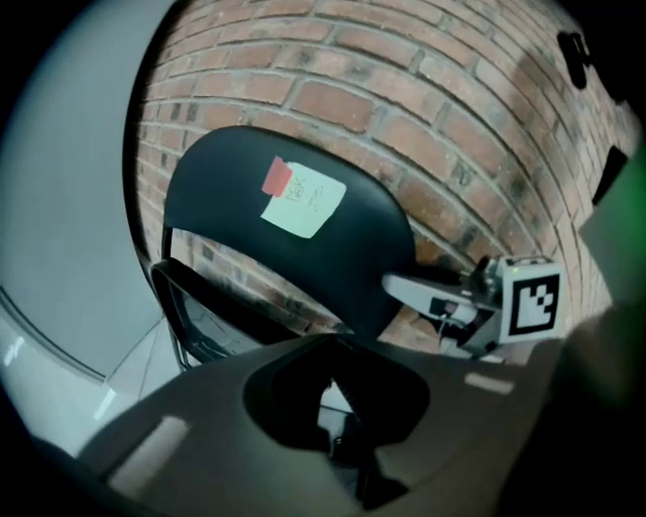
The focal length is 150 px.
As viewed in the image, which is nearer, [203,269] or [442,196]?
[442,196]

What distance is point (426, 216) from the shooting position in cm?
18.1

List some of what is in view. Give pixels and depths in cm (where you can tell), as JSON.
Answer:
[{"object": "backrest", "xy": [343, 252], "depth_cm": 19.4}, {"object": "flat seat", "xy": [218, 321]}]

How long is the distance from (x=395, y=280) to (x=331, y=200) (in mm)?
116

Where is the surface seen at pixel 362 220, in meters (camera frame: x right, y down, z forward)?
(0.044, -0.044, 0.172)

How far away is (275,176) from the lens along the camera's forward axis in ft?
0.54

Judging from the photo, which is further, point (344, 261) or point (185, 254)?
point (185, 254)

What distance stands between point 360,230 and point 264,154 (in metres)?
0.15

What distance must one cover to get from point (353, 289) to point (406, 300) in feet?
0.25

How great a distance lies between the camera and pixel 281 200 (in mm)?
176

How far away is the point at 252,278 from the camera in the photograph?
0.31 m

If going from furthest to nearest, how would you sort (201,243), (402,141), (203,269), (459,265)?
(203,269)
(201,243)
(459,265)
(402,141)

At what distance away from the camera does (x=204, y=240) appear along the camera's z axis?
30.0 centimetres

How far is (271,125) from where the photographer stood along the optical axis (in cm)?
16.9

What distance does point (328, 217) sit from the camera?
177mm

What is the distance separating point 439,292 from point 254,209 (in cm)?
23.8

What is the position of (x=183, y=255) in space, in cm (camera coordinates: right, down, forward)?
(-41.7, -0.7, 35.2)

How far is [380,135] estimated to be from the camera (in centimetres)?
15.2
